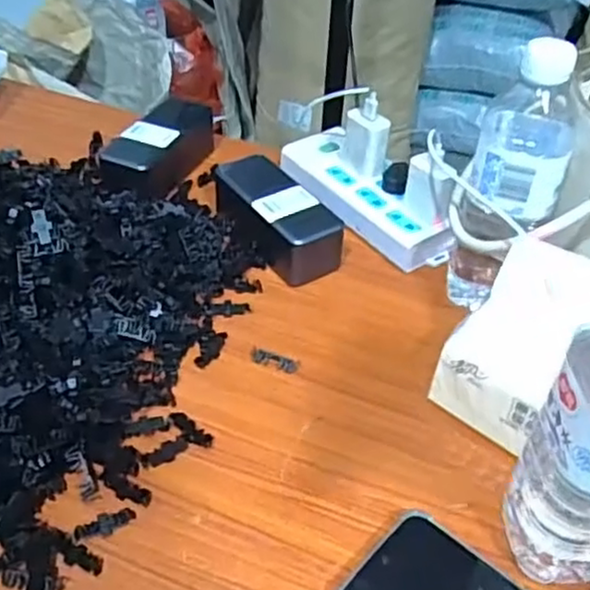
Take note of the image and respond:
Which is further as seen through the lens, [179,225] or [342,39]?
[342,39]

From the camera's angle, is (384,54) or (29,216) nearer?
(29,216)

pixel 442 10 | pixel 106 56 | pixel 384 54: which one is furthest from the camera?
pixel 442 10

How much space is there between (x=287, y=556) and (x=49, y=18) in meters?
0.897

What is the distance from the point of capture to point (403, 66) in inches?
62.11

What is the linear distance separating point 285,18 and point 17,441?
135.5 centimetres

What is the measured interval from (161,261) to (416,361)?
0.212 m

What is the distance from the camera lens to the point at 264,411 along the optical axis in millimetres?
482

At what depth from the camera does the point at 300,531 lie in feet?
1.374

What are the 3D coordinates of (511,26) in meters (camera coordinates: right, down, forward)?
(0.521, -0.648, 1.670)

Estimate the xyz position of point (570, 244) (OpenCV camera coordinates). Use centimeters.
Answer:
(19.6, -3.6, 49.7)

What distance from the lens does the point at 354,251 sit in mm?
609

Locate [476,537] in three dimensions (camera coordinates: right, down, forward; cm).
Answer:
(10.9, 14.6, 42.2)

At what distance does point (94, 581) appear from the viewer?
1.278 ft

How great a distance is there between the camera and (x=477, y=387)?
1.486 ft

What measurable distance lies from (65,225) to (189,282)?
104 millimetres

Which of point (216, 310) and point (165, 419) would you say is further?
point (216, 310)

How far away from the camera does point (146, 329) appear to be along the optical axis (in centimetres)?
50.8

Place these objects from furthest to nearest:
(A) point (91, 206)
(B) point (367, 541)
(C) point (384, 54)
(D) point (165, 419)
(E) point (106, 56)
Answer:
(C) point (384, 54) > (E) point (106, 56) > (A) point (91, 206) > (D) point (165, 419) > (B) point (367, 541)

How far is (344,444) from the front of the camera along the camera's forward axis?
46.8 cm

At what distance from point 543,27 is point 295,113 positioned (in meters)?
0.625

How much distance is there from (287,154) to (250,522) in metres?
0.372

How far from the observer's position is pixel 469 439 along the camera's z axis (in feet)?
1.562
